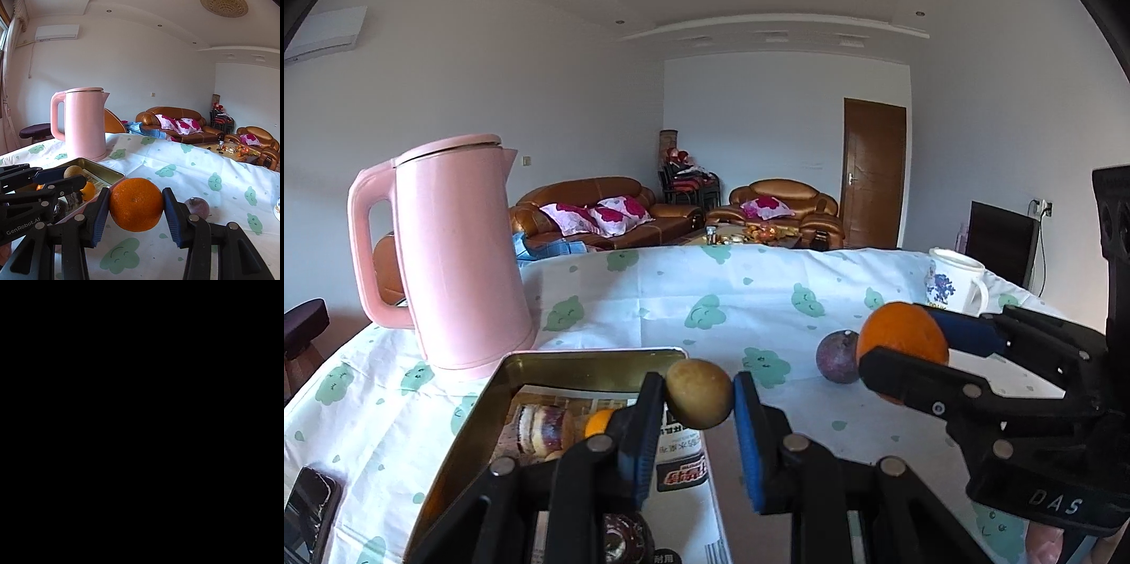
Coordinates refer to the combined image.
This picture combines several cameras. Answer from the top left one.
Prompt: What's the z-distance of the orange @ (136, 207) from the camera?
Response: Roughly 3.8 in

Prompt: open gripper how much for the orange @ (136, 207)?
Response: Roughly 1.7 in

